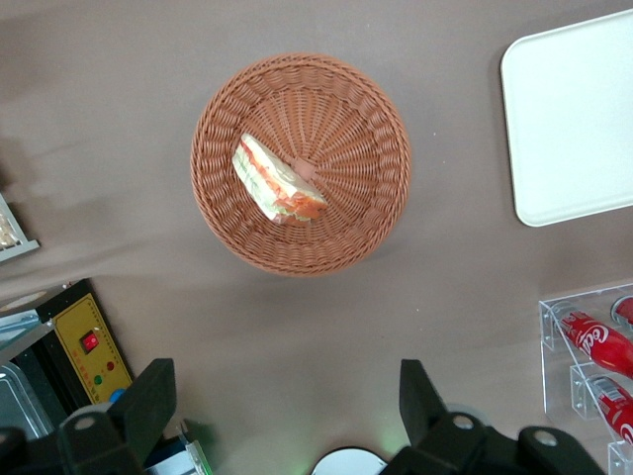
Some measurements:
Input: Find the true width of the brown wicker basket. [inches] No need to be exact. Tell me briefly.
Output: In reality, the brown wicker basket is 11 inches wide.
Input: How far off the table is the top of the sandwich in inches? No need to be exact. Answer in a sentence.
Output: Measured up from the table, the highest point of the sandwich is at 5 inches.
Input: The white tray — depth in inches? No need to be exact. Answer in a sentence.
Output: From the lens, the white tray is about 21 inches away.
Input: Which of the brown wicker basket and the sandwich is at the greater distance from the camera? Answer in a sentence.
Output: Comparing the sandwich and the brown wicker basket, the more distant object is the brown wicker basket.
